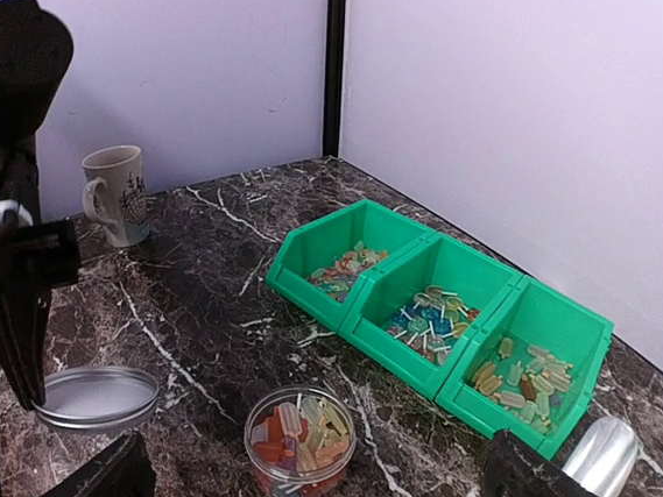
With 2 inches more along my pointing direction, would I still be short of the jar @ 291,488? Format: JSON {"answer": true}
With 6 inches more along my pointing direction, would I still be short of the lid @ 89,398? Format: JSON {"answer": false}
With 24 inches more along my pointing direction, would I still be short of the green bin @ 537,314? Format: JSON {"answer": false}
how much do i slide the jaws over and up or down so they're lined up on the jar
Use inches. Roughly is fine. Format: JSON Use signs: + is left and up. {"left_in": 1, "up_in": -7}
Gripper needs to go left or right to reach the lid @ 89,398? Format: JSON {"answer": "left"}
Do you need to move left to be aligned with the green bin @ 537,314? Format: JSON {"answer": false}
